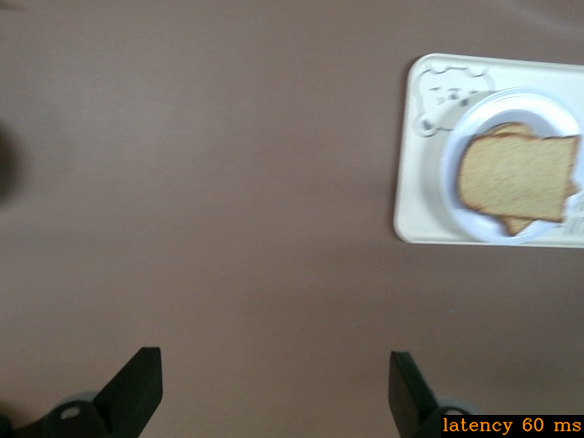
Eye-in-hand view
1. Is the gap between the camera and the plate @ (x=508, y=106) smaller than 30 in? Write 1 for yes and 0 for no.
1
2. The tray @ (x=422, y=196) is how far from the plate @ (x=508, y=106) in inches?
7.0
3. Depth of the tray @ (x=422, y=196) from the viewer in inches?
22.4
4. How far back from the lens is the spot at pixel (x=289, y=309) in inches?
23.0
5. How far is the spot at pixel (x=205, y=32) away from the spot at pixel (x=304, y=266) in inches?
13.7
